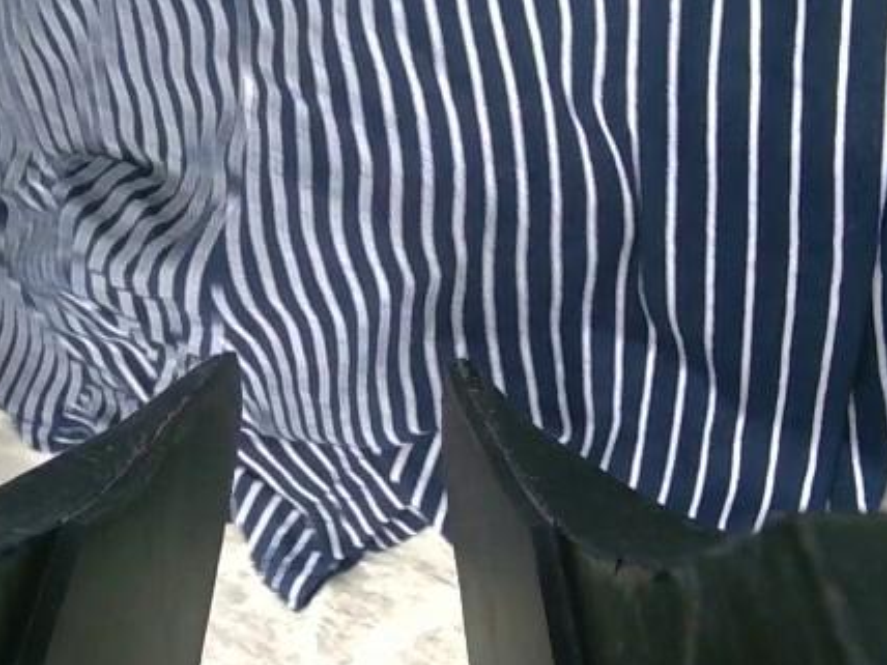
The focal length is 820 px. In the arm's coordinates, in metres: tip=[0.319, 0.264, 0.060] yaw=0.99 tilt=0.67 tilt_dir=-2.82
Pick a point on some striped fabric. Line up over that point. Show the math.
Striped fabric: at (573, 85)
Spot straight below the gripper: (441, 285)
Error right in the picture ≈ 0.024 m
Error up in the picture ≈ 0.047 m
Picture right, in the arm's axes = (cos(yaw), sin(yaw)) = (cos(0.99), sin(0.99)) = (0.549, 0.836)
Picture up, in the arm's axes = (-sin(yaw), cos(yaw)) = (-0.836, 0.549)
Move = error right × picture right + error up × picture up = 0.024 × (0.549, 0.836) + 0.047 × (-0.836, 0.549) = (-0.026, 0.046) m
Target = tip + move = (0.319, 0.264) + (-0.026, 0.046) = (0.293, 0.310) m
Length of the move = √((-0.026)² + 0.046²) = 0.053 m
Lined up already (within 0.02 m)? 0.053 ≥ 0.02, so no
